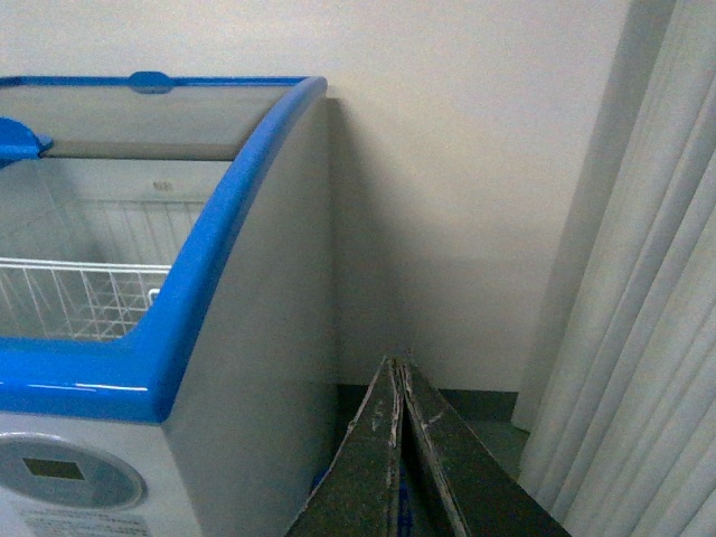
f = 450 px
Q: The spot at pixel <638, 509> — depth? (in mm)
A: About 525 mm
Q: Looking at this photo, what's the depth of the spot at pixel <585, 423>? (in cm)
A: About 66.9 cm
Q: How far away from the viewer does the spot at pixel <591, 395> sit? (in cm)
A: About 64.2 cm
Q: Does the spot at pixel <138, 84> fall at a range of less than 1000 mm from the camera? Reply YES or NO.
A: YES
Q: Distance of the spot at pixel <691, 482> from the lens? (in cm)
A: About 44.2 cm
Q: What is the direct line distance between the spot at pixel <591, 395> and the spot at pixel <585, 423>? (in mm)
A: About 58 mm
